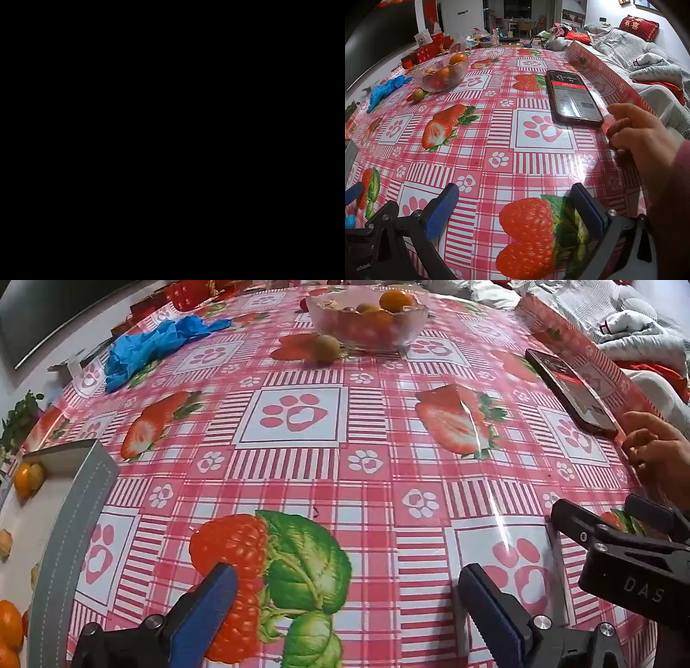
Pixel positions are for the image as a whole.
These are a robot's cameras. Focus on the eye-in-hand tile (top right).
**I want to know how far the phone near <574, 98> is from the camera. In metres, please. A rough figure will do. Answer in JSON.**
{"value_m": 0.18}

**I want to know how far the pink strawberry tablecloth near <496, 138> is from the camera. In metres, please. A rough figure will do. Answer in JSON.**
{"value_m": 0.15}

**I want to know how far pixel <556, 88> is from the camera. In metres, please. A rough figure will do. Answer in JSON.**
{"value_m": 0.20}

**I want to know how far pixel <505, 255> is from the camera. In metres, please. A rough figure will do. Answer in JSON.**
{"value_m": 0.08}

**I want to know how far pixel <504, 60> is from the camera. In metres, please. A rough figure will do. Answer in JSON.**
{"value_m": 0.31}

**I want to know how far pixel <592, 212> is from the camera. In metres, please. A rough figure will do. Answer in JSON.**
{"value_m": 0.07}

